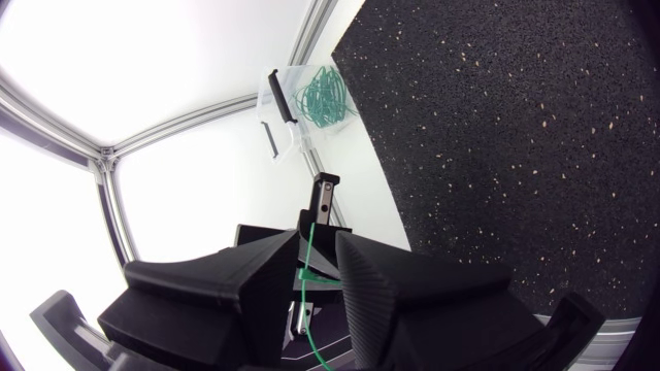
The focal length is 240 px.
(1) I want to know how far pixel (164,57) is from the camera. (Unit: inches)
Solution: 15.8 inches.
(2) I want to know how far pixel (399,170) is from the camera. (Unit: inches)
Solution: 17.1 inches.
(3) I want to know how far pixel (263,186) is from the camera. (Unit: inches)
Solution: 31.0 inches.
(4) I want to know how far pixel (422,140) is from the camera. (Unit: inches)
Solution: 14.0 inches.
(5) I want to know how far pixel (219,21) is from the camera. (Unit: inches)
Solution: 15.3 inches.
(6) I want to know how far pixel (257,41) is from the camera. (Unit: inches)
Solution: 20.6 inches.
